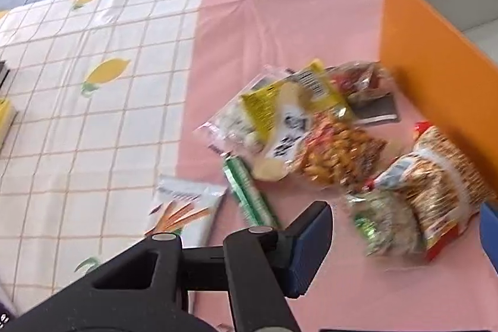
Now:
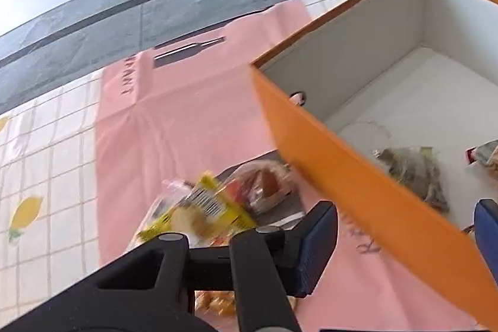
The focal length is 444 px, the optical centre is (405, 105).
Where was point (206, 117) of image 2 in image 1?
[313, 24]
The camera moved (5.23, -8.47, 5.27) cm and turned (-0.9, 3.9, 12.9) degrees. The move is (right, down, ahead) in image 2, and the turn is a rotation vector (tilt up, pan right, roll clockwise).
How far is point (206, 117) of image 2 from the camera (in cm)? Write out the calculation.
Match in image 1: (313, 24)
Lens distortion: too large to triangulate
Depth ≈ 43.8 cm
